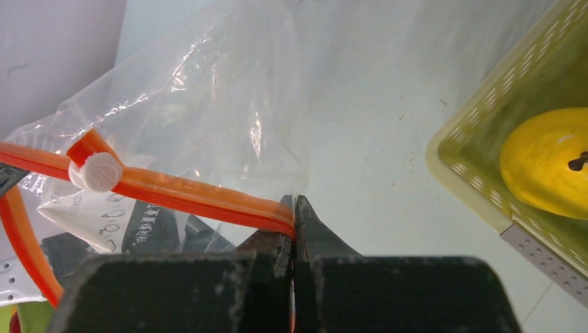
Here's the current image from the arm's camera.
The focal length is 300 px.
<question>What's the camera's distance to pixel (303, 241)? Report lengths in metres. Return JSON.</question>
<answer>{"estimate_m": 0.089}</answer>
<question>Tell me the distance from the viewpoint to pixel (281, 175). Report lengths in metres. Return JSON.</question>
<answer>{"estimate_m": 0.347}</answer>
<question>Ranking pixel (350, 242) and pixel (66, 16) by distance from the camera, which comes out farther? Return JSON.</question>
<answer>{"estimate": "pixel (66, 16)"}</answer>
